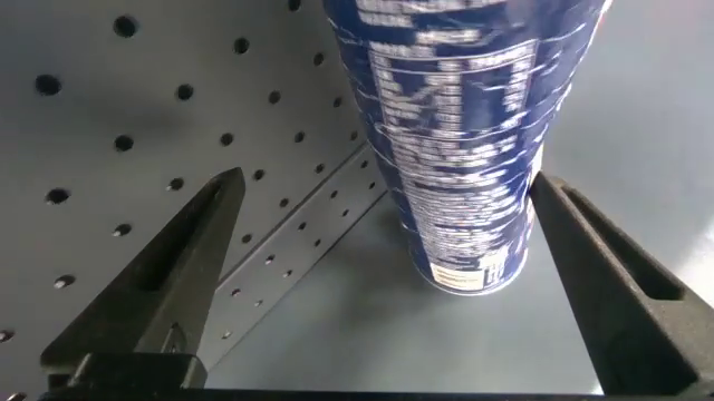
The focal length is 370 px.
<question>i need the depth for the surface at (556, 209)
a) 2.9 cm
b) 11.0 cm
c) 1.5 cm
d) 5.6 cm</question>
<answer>b</answer>
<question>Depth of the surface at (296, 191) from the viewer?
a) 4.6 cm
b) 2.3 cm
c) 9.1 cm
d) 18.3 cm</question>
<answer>d</answer>
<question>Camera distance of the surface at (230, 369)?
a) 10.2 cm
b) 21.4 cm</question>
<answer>b</answer>
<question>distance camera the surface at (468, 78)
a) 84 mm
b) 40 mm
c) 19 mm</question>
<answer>a</answer>
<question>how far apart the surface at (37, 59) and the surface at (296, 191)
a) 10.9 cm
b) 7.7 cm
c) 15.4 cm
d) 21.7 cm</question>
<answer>a</answer>
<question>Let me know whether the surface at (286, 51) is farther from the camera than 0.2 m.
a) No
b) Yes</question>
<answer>a</answer>
